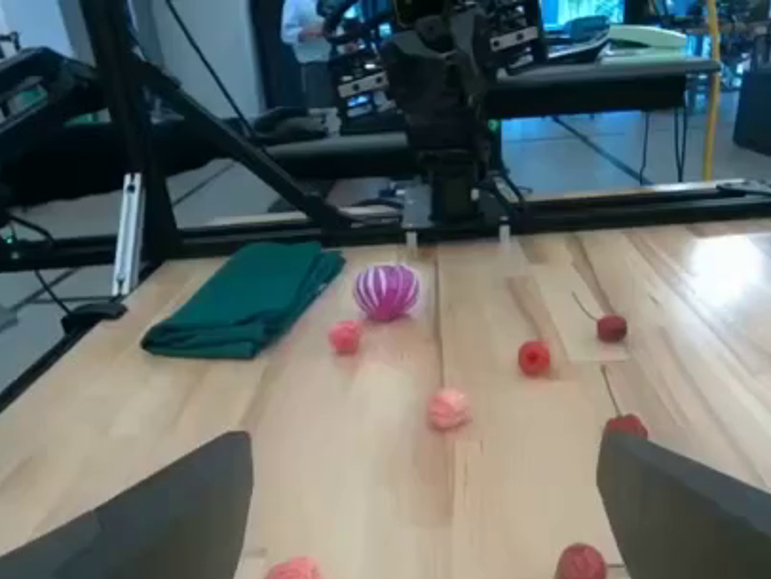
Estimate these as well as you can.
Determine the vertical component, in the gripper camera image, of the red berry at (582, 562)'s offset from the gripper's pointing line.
down: 12.0 centimetres

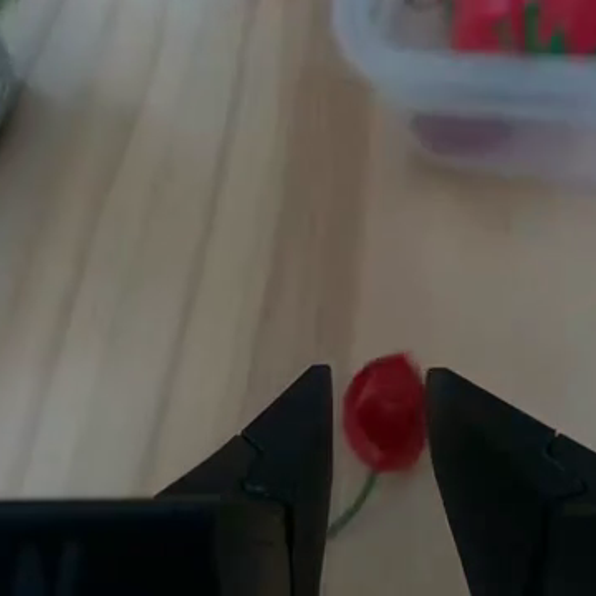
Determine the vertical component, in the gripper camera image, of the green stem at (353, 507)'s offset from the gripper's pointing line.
down: 3.6 centimetres

